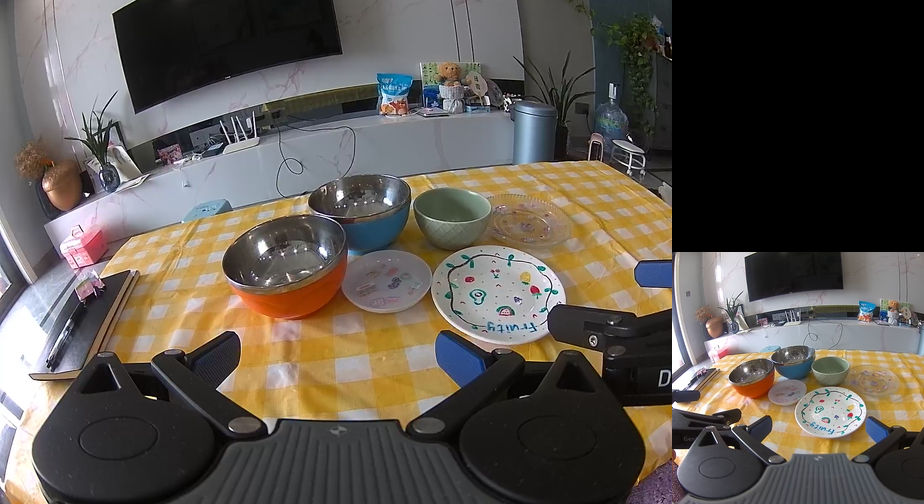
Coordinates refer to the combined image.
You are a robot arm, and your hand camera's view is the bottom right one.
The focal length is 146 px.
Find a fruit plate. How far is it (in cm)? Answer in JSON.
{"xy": [830, 412], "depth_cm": 28.8}
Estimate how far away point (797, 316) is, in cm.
158.7
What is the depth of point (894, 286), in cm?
123.1
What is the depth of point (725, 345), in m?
1.72
